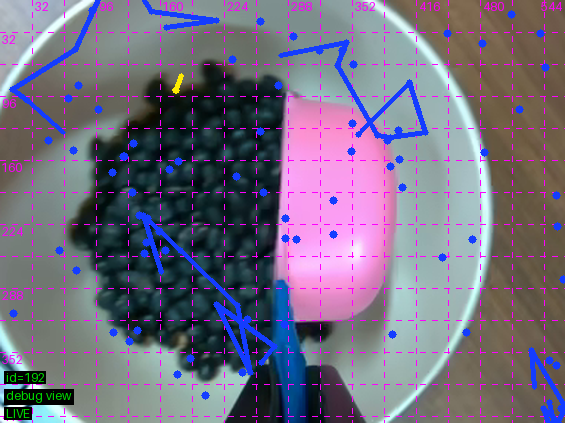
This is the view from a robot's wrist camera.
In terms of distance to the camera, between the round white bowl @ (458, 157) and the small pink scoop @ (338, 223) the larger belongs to the round white bowl.
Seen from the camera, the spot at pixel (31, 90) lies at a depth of 14.9cm.
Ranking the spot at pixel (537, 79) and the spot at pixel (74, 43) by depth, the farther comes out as the spot at pixel (537, 79).
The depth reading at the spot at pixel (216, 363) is 20.2cm.
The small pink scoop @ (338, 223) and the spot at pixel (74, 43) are 10.0cm apart.
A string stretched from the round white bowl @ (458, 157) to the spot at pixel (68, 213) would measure 15.0cm.
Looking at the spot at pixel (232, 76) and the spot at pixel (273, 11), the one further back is the spot at pixel (232, 76).
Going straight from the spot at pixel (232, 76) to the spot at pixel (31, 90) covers 8.4cm.
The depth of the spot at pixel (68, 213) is 18.9cm.
